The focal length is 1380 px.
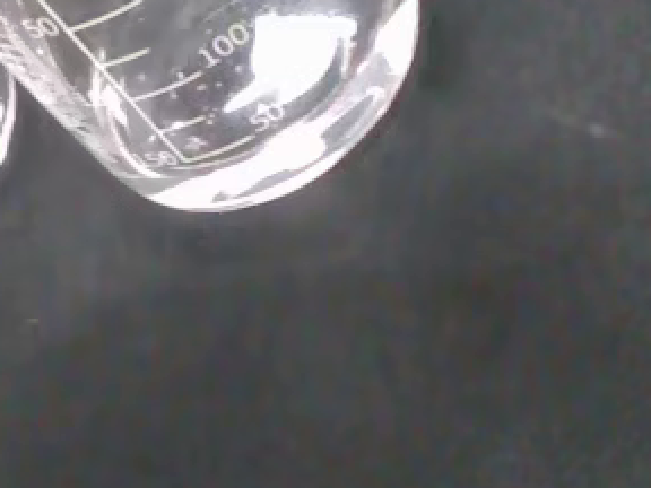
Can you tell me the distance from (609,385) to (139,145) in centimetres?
8.2

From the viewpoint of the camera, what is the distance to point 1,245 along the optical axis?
0.820 feet

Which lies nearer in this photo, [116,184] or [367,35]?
[367,35]

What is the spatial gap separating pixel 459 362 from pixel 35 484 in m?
0.072

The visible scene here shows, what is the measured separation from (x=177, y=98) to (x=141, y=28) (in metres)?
0.016

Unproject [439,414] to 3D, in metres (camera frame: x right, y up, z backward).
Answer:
(0.016, -0.024, -0.196)

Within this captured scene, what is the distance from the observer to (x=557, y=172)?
209 millimetres

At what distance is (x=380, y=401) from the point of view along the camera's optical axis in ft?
0.658

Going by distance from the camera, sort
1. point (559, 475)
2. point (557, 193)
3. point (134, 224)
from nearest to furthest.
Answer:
point (559, 475) → point (557, 193) → point (134, 224)

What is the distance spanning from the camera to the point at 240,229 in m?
0.228

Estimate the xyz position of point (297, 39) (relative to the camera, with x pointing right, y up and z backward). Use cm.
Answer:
(-0.4, 3.1, -21.0)

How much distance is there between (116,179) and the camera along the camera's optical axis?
0.246 metres

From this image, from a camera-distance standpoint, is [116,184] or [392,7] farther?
[116,184]

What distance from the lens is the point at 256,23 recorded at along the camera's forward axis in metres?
0.205

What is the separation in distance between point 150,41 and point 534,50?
0.062 meters

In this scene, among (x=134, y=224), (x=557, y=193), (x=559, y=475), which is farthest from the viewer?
(x=134, y=224)

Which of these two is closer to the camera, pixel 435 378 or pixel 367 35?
pixel 435 378

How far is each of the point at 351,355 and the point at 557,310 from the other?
3.1 cm

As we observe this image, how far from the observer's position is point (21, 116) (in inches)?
10.48

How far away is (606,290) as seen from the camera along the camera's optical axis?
19.5cm

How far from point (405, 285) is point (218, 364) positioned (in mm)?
32

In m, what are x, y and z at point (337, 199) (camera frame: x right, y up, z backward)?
(0.002, 0.007, -0.222)

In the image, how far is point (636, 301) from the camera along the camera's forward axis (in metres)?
0.193
